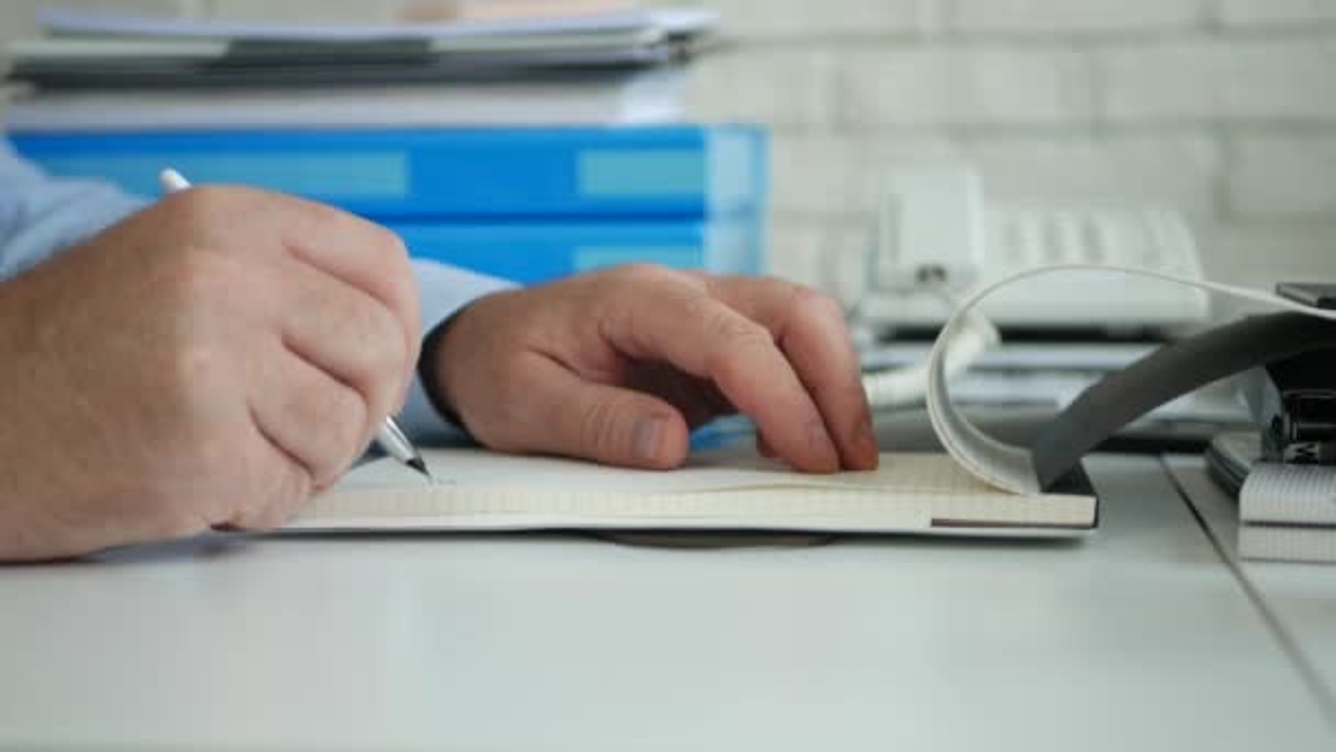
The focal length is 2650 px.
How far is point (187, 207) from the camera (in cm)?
69.7
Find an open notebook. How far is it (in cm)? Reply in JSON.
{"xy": [684, 495], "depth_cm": 74.0}
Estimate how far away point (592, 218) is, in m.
1.145
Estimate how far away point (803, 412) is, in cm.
78.7
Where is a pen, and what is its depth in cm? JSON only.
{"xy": [390, 425], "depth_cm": 77.3}
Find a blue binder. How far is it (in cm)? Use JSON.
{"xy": [440, 166], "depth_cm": 114.1}
